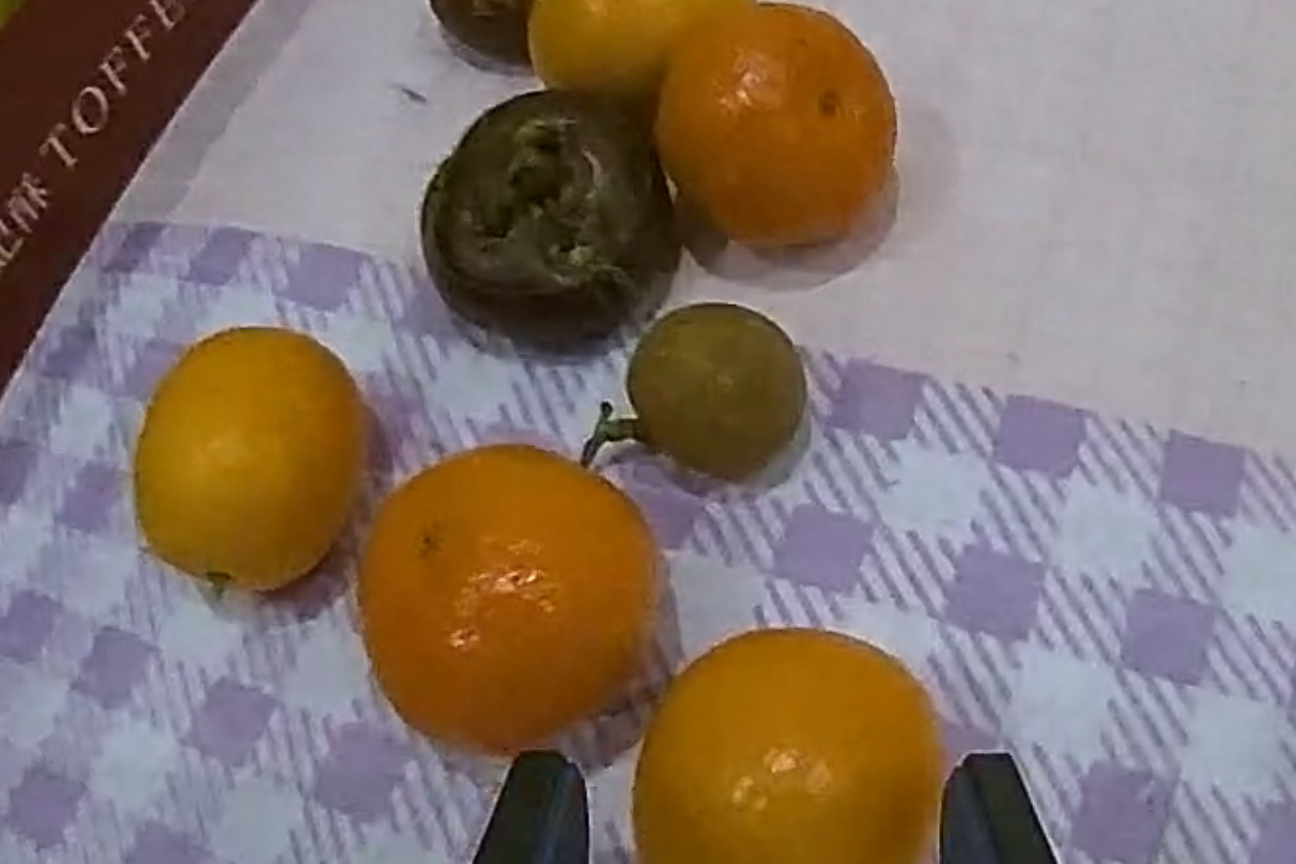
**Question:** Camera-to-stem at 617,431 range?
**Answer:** 0.172 m

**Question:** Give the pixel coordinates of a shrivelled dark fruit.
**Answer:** 547,216

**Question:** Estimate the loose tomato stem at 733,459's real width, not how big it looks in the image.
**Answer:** No loose tomato stem in view, so I can't say.

